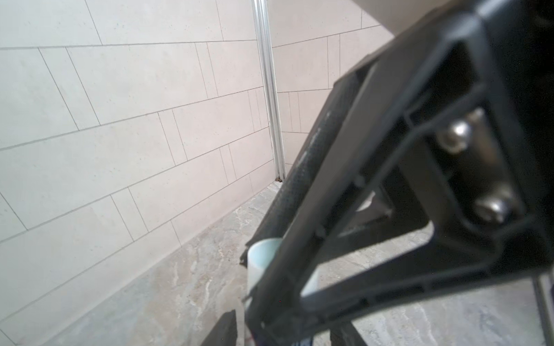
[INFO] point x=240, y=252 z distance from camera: 0.572 m
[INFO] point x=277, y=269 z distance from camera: 0.066 m
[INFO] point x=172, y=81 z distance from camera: 0.600 m
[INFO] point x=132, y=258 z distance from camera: 0.563 m
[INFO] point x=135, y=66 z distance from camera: 0.536 m
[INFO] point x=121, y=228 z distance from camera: 0.541 m
